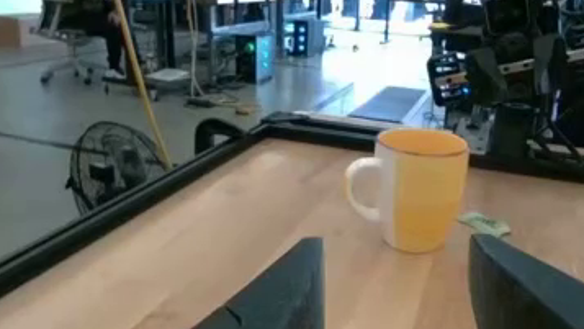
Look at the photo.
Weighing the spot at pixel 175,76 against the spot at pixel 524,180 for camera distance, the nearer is the spot at pixel 524,180.
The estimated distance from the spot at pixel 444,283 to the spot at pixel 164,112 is 13.8 ft.
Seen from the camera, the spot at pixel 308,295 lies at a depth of 0.3 ft.
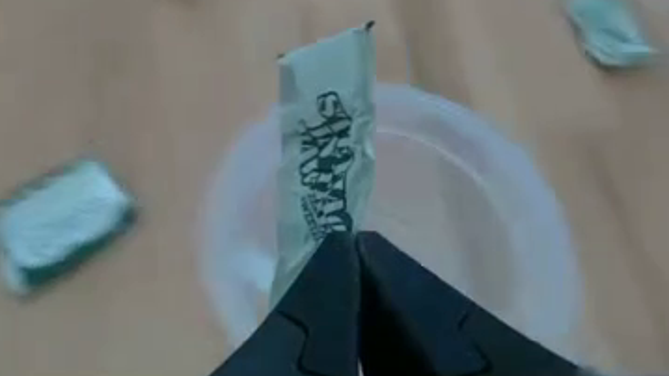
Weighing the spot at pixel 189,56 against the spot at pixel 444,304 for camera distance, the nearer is the spot at pixel 444,304.
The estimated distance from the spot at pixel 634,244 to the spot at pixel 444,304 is 0.7 ft.
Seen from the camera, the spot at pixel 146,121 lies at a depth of 0.8 ft.
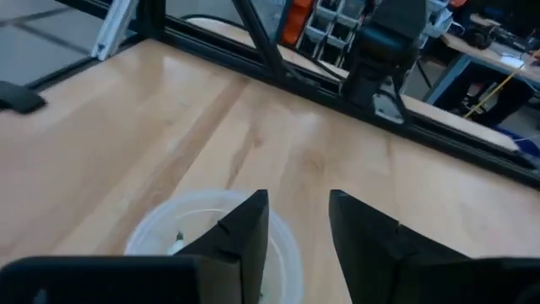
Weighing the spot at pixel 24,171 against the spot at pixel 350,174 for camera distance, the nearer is the spot at pixel 24,171.
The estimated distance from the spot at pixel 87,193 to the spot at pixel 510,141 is 2.3 ft.
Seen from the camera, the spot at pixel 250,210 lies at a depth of 0.3 ft.
